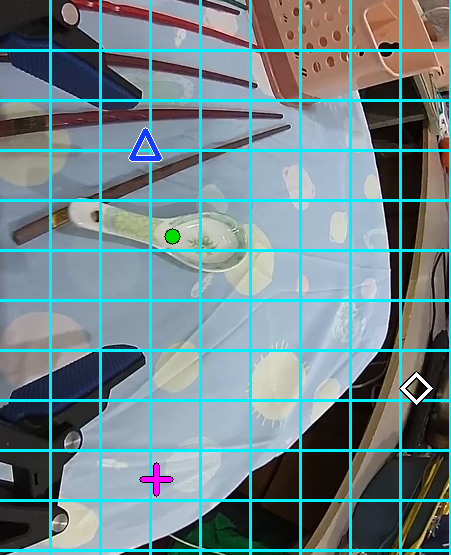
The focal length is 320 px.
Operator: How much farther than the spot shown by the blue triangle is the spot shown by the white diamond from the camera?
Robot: 0.419 metres
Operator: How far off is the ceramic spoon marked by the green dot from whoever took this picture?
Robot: 0.187 metres
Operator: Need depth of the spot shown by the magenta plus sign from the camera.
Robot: 0.185 metres
